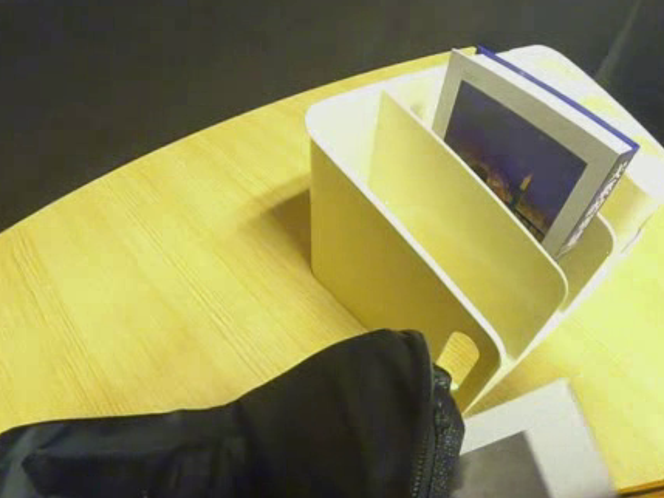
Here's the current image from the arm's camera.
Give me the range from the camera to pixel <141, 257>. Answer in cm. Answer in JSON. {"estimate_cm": 51.3}
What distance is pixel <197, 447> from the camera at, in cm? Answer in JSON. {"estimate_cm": 33.2}
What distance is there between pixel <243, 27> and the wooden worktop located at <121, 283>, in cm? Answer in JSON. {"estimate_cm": 35.3}
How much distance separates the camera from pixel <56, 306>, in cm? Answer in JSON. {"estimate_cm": 46.6}
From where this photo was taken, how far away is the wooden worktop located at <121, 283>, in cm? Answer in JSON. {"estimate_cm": 48.9}
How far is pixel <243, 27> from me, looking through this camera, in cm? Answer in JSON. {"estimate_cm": 52.2}
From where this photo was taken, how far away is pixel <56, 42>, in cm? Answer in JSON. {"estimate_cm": 38.1}
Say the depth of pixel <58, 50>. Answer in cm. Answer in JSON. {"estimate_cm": 39.0}
